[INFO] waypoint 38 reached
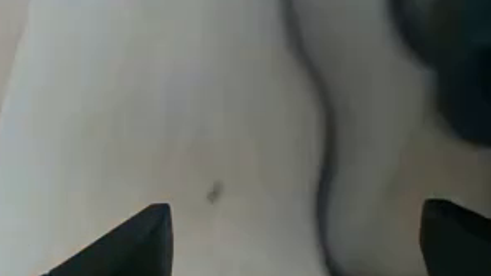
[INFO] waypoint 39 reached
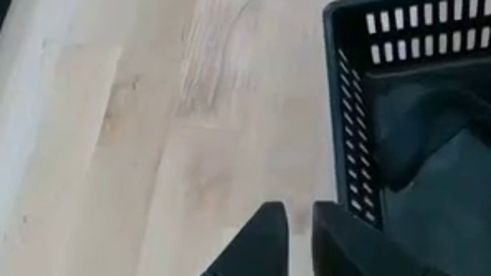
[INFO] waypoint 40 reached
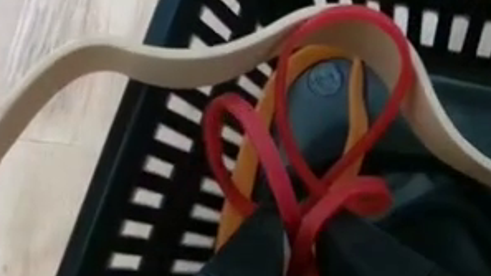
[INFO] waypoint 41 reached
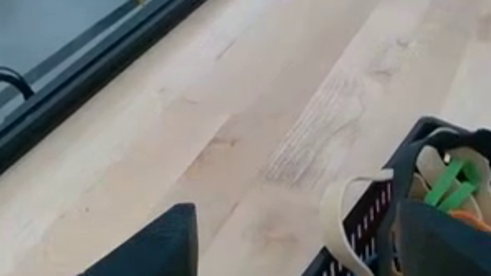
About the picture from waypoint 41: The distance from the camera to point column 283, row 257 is 30 centimeters.
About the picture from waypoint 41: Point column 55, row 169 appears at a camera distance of 36 centimeters.
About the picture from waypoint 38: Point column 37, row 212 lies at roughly 13 centimeters from the camera.
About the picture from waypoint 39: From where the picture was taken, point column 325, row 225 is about 9 centimeters away.
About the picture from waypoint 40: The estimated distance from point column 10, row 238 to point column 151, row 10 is 8 centimeters.
